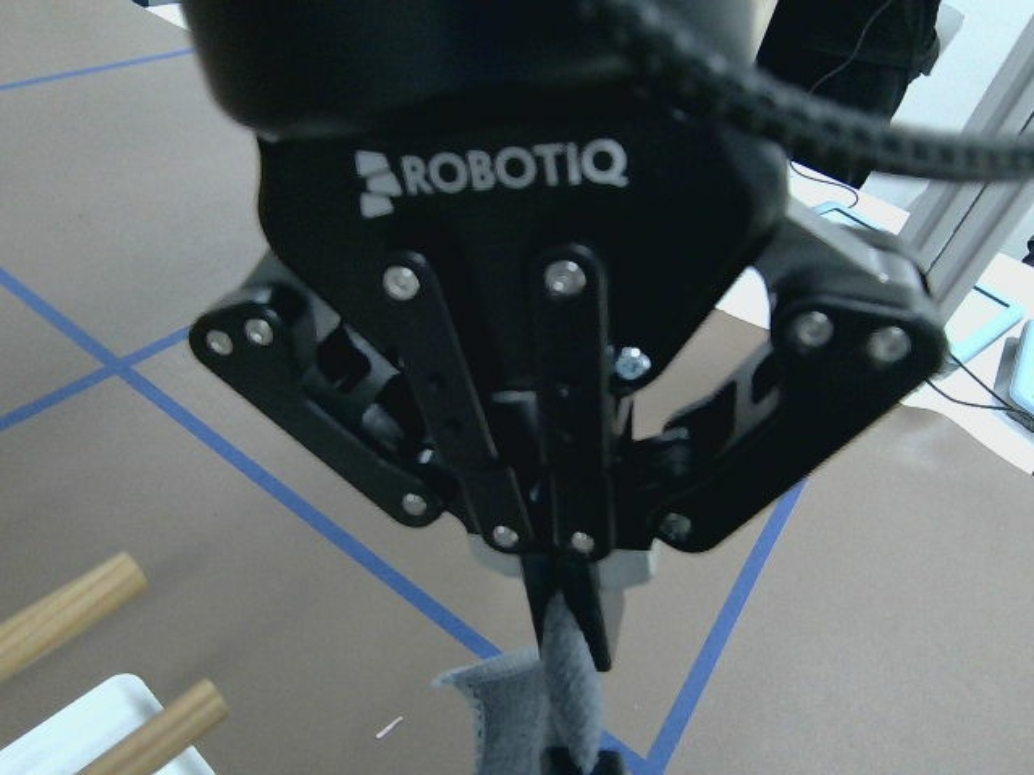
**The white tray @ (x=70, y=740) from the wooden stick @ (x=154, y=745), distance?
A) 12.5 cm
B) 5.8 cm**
A

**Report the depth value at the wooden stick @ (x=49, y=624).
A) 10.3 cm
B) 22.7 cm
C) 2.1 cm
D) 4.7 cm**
B

